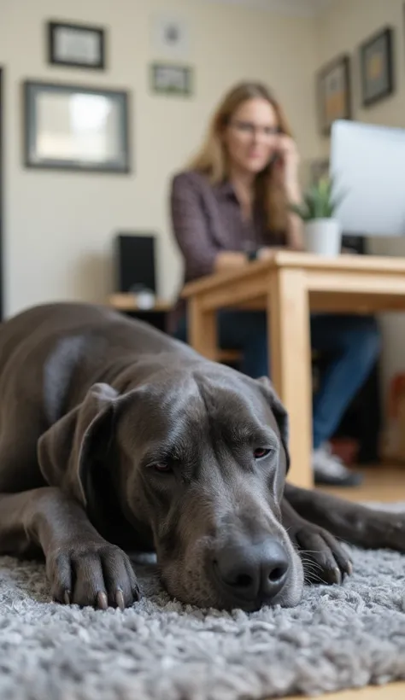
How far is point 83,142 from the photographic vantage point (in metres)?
4.96

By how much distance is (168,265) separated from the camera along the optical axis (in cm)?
510

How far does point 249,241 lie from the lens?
3.17 metres

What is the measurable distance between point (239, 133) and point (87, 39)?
2.44m

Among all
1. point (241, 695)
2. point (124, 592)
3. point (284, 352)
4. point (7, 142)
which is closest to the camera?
point (241, 695)

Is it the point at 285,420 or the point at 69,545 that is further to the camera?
the point at 285,420

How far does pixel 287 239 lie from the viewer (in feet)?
10.3

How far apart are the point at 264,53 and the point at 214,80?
17.6 inches

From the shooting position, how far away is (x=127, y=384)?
136 centimetres

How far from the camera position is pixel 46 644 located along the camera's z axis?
0.83m

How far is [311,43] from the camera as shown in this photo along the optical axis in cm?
552

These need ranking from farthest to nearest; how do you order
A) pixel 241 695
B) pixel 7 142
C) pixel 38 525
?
pixel 7 142, pixel 38 525, pixel 241 695

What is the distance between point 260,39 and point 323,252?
3.75m

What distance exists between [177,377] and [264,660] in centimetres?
58

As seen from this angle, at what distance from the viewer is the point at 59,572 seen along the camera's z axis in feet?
3.36

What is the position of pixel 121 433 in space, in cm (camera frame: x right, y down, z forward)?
(-13, 13, 122)

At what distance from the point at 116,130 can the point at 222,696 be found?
4.72 m

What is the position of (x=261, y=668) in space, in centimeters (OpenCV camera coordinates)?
(6, 31, 74)

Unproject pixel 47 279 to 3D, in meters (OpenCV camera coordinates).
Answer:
(-0.99, -0.45, 4.89)

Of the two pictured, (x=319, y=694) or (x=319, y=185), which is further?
(x=319, y=185)

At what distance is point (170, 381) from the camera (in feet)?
4.10

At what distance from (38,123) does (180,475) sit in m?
4.21
